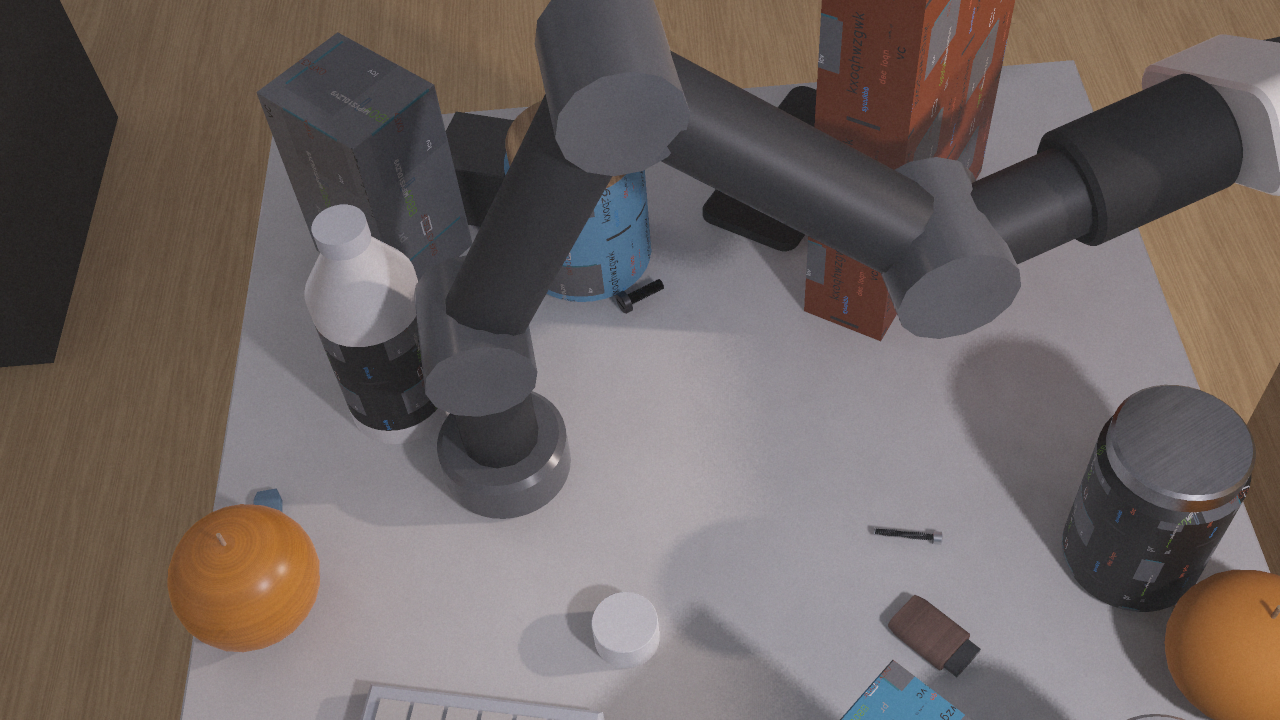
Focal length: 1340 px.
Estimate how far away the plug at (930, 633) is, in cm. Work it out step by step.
Physical size ≈ 4.6 cm
Endpoints: (900, 609), (968, 663)
Size in the image = √((968 − 900)² + (663 − 609)²) = 87 px
Depth = focal length × physical size ÷ size in the image = 1340 × 4.6 ÷ 87 = 70.9 cm
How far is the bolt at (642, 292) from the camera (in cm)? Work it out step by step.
Physical size ≈ 3.5 cm
Endpoints: (618, 305), (662, 283)
Size in the image = √((662 − 618)² + (305 − 283)²) = 49 px
Depth = focal length × physical size ÷ size in the image = 1340 × 3.5 ÷ 49 = 95.7 cm
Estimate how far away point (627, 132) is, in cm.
58.5
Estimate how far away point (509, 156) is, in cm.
83.2
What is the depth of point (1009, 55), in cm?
202.9
